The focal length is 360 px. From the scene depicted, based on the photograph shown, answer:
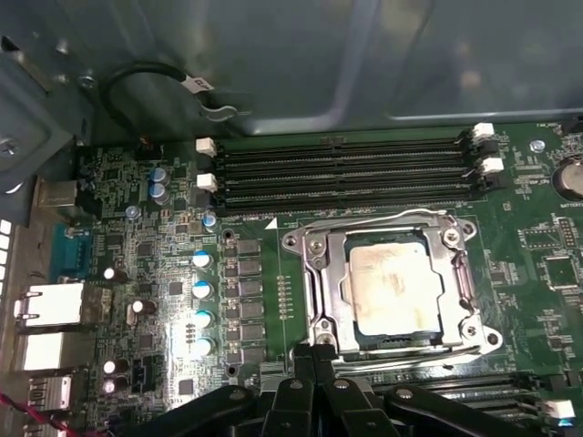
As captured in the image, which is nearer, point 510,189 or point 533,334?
point 533,334

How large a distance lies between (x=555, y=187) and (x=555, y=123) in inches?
1.67

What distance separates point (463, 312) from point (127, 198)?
0.181 meters

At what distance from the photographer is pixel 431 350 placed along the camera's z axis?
0.564ft

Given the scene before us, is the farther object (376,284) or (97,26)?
(376,284)

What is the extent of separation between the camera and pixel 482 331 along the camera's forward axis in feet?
0.561

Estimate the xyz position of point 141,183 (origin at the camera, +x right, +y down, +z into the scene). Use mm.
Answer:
(-80, -21, 196)

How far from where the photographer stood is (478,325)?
0.171 m

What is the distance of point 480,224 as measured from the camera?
0.193m

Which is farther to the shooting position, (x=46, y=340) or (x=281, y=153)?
(x=281, y=153)

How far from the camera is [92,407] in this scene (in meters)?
0.162

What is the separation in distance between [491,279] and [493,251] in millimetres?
15

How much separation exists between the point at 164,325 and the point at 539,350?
184 millimetres

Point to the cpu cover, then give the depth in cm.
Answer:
(320, 274), 17.8 cm

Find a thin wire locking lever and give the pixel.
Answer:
[382, 217]

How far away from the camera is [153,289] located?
18.0cm

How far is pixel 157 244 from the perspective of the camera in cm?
18.6

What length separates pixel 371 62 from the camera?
0.522ft

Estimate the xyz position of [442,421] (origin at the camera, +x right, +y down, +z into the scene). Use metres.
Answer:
(0.040, 0.053, 0.095)
